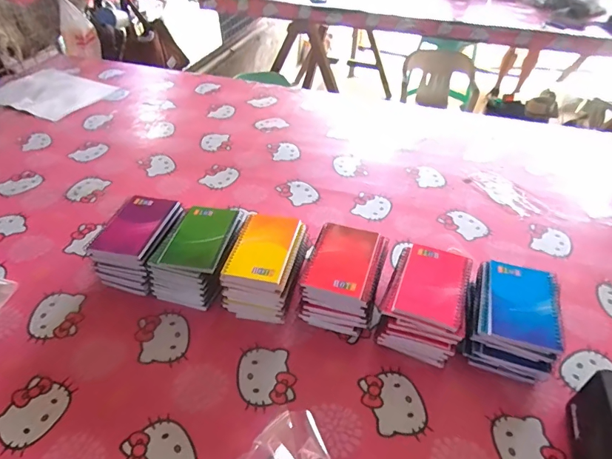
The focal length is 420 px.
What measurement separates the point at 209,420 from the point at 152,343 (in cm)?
14.1

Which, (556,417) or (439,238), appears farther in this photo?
(439,238)

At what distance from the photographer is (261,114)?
1091mm

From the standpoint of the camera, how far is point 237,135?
0.994m

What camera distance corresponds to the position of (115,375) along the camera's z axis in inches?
20.91

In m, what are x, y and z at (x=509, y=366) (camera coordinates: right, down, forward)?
(0.255, 0.171, 0.525)

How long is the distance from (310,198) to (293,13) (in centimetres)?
153.8

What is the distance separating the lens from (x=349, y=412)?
0.506 metres

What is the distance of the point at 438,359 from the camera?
21.35 inches

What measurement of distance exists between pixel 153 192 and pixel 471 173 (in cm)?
65.9

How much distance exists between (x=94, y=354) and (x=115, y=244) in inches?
6.35

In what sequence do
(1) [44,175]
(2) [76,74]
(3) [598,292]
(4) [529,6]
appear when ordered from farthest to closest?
1. (4) [529,6]
2. (2) [76,74]
3. (1) [44,175]
4. (3) [598,292]

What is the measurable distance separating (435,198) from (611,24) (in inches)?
63.15

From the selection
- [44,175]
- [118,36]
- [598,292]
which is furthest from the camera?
[118,36]

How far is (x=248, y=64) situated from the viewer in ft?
9.057

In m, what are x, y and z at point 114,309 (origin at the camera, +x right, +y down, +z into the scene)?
(-0.280, 0.117, 0.610)

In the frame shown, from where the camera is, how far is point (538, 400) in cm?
52.2

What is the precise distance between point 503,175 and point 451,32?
1.148m

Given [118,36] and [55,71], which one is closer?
[55,71]

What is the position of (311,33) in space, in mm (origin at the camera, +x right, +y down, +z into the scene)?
(27, -1005, 2145)

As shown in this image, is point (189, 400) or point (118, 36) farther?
point (118, 36)

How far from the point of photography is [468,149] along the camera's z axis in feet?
3.201

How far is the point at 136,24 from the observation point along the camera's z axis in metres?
1.641
